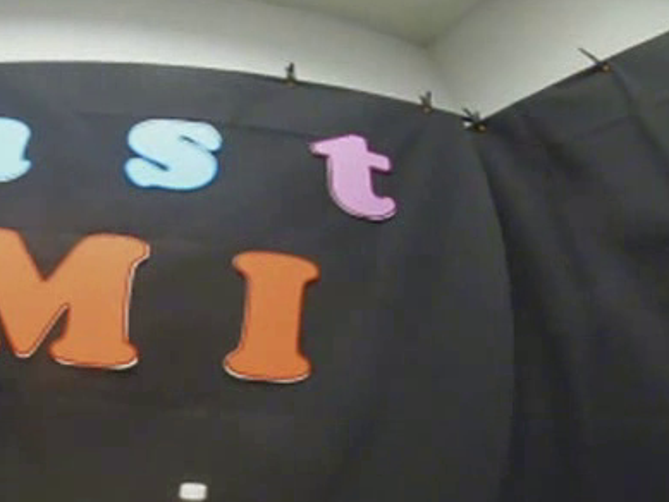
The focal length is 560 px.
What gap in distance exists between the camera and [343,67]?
1679mm

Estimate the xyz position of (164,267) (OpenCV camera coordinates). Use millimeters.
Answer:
(-289, 30, 933)

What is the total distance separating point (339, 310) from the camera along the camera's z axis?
3.409 ft

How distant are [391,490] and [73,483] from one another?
1.879ft

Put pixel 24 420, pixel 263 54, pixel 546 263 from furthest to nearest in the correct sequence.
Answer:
pixel 263 54
pixel 546 263
pixel 24 420

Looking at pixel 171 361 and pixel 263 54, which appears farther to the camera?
pixel 263 54

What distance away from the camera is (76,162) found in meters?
0.958

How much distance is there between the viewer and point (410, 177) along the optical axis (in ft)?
4.086

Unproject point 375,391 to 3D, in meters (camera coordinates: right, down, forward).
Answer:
(0.083, 0.282, 1.011)

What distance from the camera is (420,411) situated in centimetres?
102.0

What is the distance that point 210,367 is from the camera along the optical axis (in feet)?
2.937

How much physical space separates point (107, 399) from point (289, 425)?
314 millimetres

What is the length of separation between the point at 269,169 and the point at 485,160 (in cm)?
53.9

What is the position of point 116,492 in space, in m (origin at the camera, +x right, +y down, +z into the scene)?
(-0.325, 0.430, 0.748)

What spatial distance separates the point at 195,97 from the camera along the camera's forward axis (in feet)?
3.695

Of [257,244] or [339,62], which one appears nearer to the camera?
[257,244]

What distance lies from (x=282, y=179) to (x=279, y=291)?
263 mm

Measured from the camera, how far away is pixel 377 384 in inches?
40.03

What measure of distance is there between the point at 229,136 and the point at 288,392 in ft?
1.890

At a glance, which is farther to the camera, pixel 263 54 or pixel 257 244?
pixel 263 54

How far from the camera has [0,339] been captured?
2.530 feet

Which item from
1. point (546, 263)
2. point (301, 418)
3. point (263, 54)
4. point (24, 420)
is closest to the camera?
point (24, 420)

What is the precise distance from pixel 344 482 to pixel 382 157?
76.1cm
